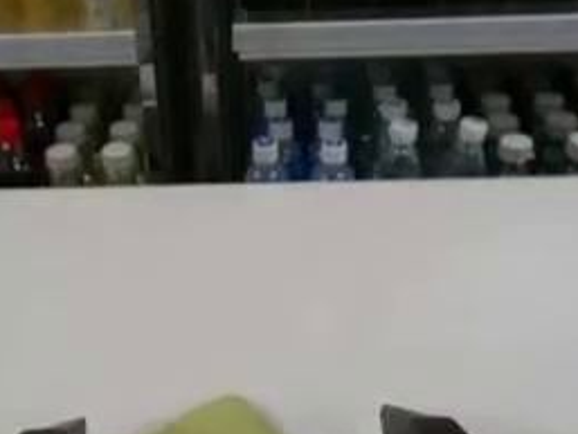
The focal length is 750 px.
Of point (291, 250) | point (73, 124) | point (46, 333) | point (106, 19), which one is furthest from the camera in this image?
point (73, 124)

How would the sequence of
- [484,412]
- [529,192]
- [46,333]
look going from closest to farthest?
[484,412] → [46,333] → [529,192]

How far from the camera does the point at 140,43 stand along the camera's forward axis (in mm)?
756

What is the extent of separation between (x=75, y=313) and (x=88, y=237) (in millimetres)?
55

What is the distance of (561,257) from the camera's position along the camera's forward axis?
0.33m

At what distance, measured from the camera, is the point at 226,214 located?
1.155ft

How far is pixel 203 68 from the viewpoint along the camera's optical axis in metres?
0.78

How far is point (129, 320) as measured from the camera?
284 millimetres

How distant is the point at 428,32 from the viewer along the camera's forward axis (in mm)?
835

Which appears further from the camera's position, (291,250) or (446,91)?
(446,91)

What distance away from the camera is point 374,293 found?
0.30m

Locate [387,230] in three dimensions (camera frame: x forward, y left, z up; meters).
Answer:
(0.342, -0.043, -0.007)

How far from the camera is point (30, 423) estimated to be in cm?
23.8

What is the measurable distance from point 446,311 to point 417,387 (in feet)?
0.15

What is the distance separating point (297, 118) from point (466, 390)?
0.82 metres

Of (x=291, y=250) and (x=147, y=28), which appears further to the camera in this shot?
(x=147, y=28)

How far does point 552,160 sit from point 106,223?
0.72 m

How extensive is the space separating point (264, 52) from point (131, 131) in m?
0.23

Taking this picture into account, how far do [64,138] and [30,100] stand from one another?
0.08 m

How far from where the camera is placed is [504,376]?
26.4 centimetres

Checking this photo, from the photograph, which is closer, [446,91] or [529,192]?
[529,192]

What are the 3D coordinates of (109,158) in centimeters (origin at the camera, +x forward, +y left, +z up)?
(91.2, 22.4, 7.2)

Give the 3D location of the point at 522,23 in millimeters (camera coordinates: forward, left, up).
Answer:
(837, -246, 204)
